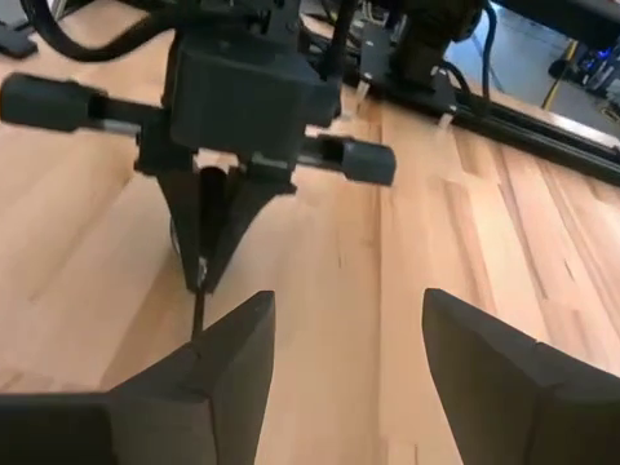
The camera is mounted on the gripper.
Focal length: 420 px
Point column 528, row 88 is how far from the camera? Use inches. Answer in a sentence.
Point column 528, row 88 sits 132.2 in from the camera.
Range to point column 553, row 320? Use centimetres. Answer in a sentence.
Point column 553, row 320 is at a depth of 32.1 cm.
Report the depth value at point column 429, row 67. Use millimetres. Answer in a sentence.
In this image, the depth of point column 429, row 67 is roughly 489 mm.
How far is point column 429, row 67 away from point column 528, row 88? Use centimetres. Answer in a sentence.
Point column 528, row 88 lies at a distance from point column 429, row 67 of about 343.8 cm.
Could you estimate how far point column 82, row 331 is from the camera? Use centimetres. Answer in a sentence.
The camera sees point column 82, row 331 at a depth of 20.7 cm.
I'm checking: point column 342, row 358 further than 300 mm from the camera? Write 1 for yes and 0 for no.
0
